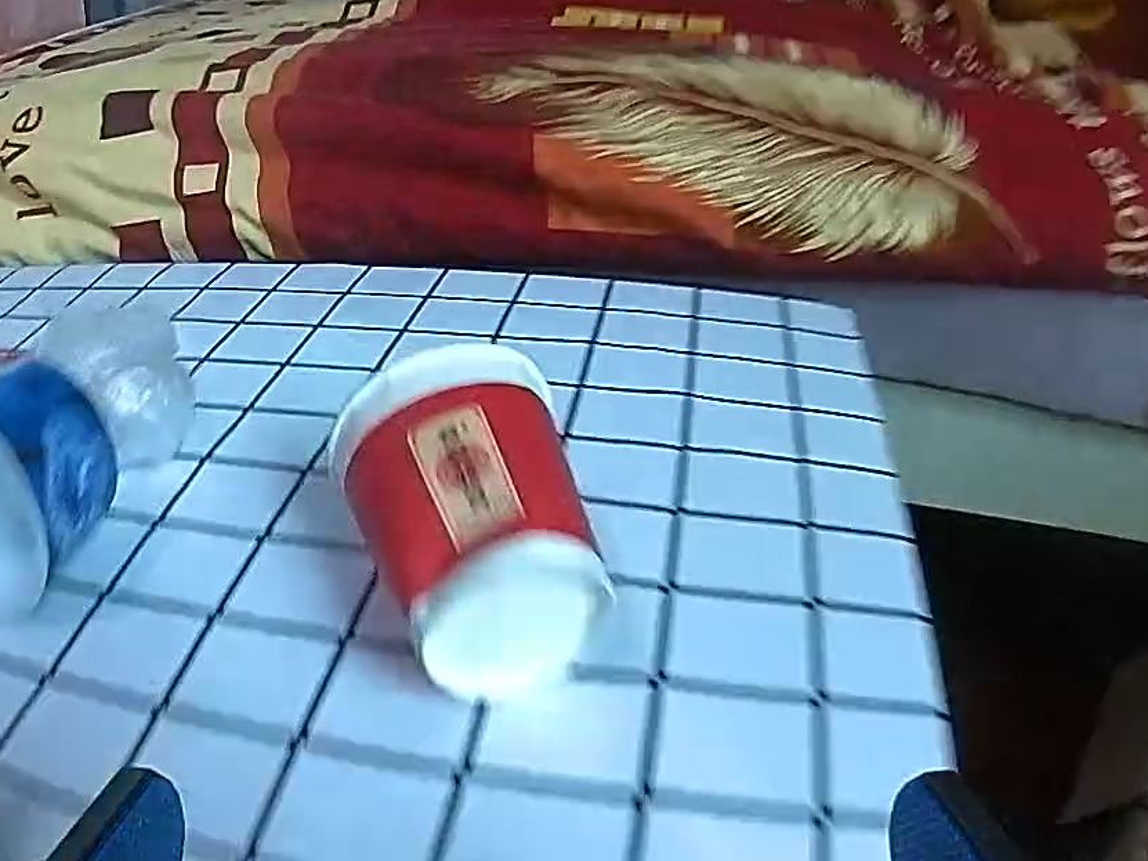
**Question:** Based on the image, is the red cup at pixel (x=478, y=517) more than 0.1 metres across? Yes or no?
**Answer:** no

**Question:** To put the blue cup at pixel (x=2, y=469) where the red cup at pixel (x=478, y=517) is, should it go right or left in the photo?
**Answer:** right

